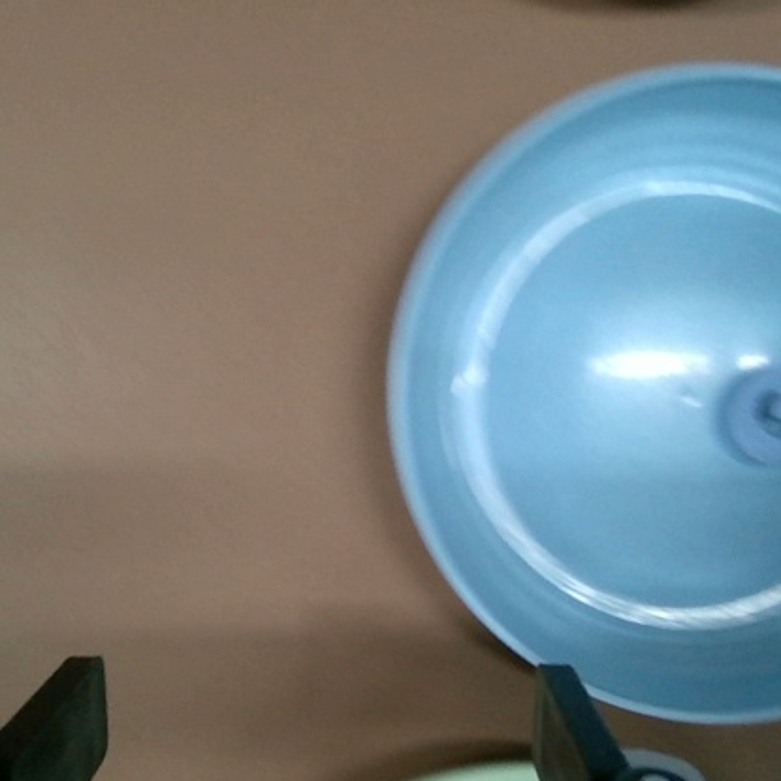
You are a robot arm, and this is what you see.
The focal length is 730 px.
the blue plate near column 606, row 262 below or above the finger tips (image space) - above
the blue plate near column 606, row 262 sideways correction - 9 cm to the right
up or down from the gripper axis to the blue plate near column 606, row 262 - up
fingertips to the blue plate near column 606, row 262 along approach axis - 8 cm
